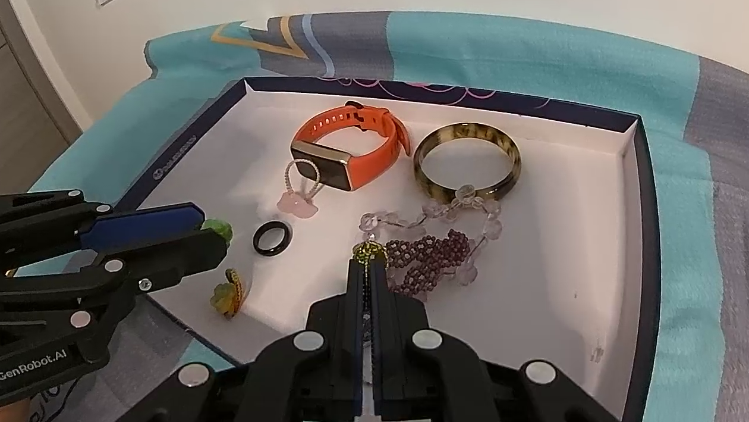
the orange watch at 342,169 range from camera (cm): 19.9
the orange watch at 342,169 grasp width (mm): 67
